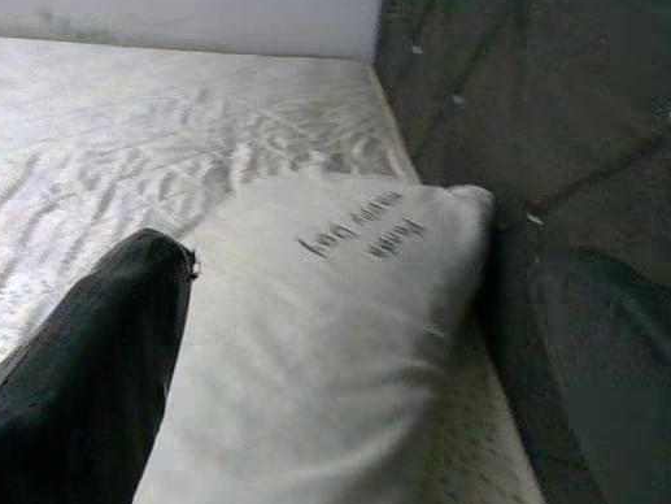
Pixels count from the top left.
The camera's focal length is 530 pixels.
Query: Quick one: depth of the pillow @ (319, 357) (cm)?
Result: About 37.6 centimeters.
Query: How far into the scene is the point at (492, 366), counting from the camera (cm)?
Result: About 58.5 centimeters.
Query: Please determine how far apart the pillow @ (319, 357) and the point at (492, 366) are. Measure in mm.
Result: About 281 millimeters.
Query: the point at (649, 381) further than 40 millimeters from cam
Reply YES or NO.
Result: YES.
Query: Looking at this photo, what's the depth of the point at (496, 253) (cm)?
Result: About 58.6 centimeters.
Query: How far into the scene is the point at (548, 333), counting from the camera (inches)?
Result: About 3.9 inches.
